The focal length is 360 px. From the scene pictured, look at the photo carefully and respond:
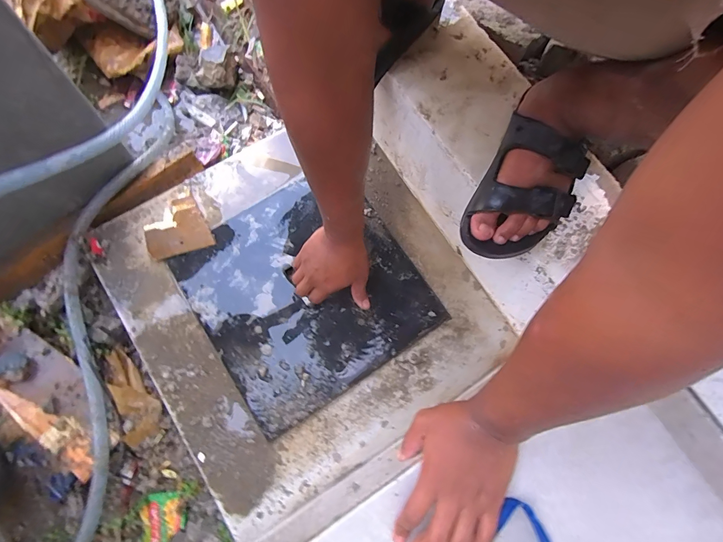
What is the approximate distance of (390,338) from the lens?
56.7 centimetres

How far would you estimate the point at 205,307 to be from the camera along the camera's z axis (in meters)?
0.56

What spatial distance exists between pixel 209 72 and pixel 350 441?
75.2cm

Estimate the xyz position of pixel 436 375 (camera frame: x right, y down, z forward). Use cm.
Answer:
(11.7, 16.4, 56.2)

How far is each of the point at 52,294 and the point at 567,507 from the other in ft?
2.56

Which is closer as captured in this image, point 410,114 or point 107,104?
point 410,114

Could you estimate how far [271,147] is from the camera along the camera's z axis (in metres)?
0.64

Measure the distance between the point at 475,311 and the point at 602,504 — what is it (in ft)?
0.93

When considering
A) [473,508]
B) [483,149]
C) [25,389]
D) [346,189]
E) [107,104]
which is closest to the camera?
[473,508]

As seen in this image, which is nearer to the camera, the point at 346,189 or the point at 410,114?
the point at 346,189

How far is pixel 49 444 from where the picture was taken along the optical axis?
520 millimetres

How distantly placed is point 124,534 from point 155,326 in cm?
31.6

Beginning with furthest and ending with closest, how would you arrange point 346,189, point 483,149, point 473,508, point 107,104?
point 107,104 → point 483,149 → point 346,189 → point 473,508

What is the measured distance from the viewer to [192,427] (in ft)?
1.71

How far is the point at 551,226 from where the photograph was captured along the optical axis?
42.4 centimetres

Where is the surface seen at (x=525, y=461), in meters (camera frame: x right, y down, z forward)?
(0.172, 0.200, 0.379)

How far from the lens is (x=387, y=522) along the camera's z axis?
0.36 meters

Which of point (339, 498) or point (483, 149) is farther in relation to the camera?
point (483, 149)

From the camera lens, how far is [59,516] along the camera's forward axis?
52.5 centimetres

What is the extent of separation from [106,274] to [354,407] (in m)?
0.46

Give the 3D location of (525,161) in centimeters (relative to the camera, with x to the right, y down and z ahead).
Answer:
(17.6, -11.8, 39.4)

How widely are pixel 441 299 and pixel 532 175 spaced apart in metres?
0.25

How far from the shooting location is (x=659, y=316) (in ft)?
0.53
